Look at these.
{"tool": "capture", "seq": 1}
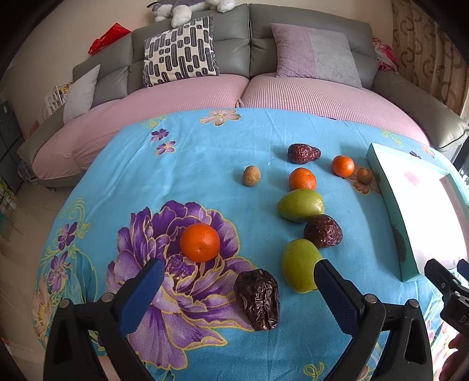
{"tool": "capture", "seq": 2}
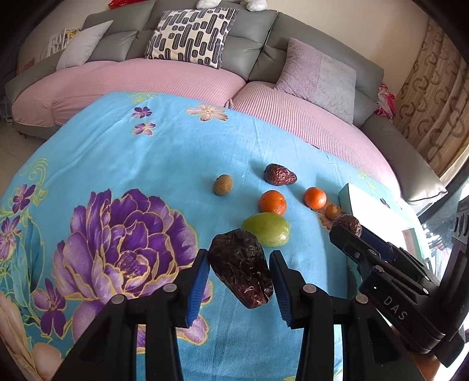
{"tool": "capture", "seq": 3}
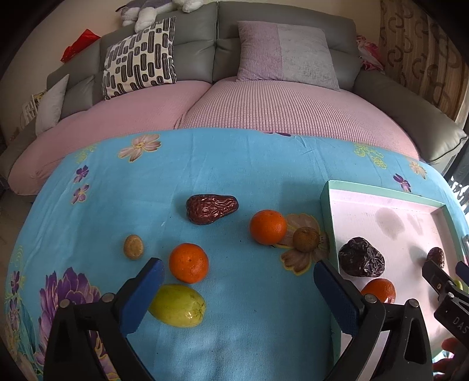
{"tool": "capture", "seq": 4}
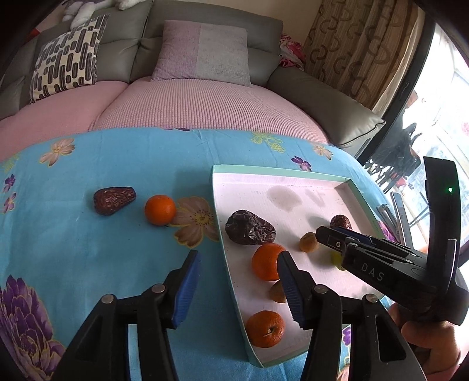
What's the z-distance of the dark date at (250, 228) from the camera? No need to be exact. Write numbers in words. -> eighteen centimetres
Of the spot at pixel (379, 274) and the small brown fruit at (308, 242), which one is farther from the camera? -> the small brown fruit at (308, 242)
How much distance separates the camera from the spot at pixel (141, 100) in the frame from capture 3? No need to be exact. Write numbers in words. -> forty-seven centimetres
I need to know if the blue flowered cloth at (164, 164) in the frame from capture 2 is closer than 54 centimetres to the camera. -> yes
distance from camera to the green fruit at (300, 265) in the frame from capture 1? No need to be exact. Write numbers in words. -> fourteen centimetres
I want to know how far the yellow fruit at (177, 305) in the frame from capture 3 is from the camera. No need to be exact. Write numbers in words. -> eleven centimetres
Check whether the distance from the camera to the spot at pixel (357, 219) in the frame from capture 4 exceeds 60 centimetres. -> no
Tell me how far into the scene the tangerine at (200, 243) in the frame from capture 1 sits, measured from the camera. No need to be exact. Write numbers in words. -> sixteen centimetres
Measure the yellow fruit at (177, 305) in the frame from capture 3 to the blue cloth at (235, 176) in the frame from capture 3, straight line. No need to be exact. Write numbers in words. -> seventeen centimetres
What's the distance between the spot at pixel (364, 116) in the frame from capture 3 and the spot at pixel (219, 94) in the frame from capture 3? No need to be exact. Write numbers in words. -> forty-four centimetres
